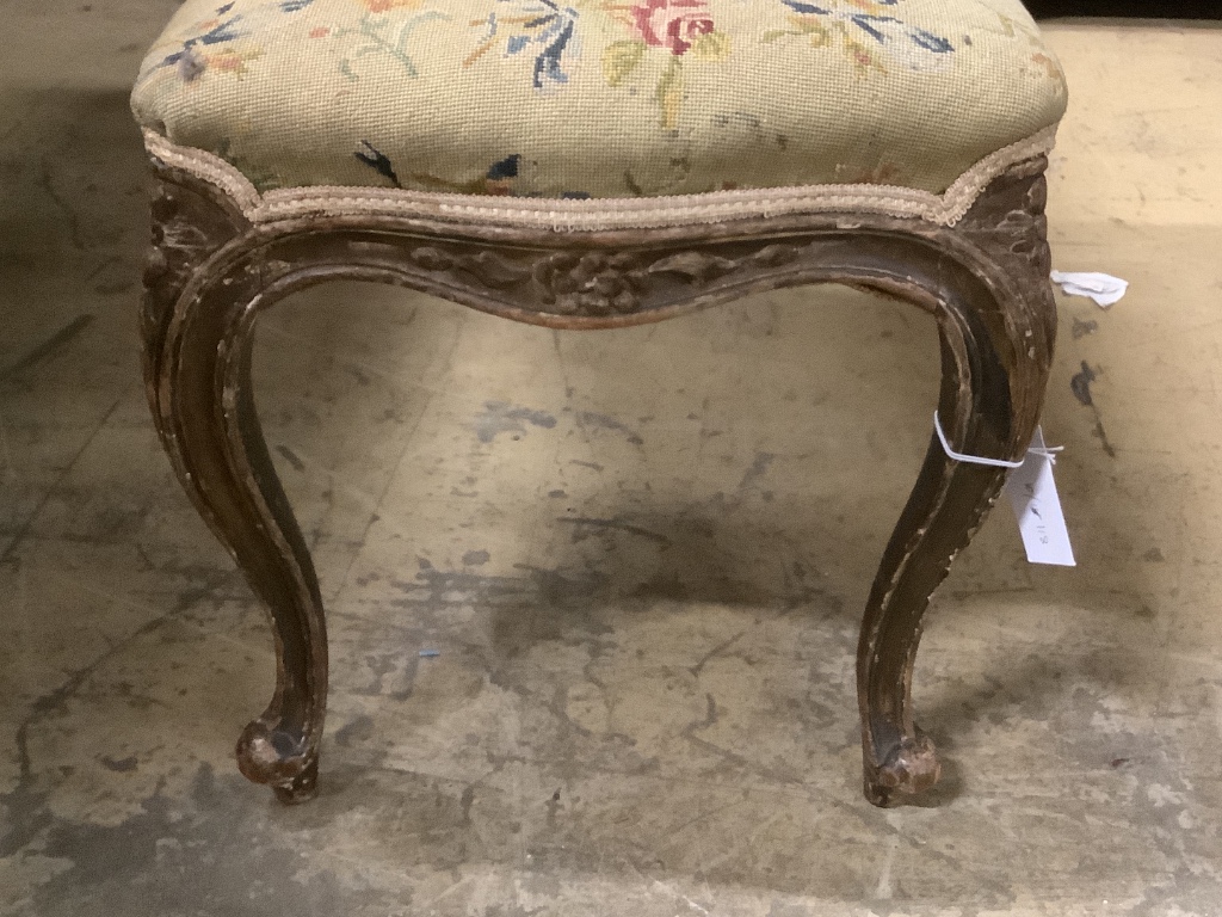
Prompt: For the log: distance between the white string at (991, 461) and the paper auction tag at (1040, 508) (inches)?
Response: About 3 inches.

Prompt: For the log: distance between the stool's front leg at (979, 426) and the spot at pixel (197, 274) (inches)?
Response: About 15 inches.

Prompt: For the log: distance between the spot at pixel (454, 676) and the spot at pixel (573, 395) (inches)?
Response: About 12 inches.

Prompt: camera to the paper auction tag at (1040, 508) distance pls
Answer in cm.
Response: About 89 centimeters.

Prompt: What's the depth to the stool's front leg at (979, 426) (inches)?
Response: About 32 inches.

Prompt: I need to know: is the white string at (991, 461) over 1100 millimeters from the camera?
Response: Nope.

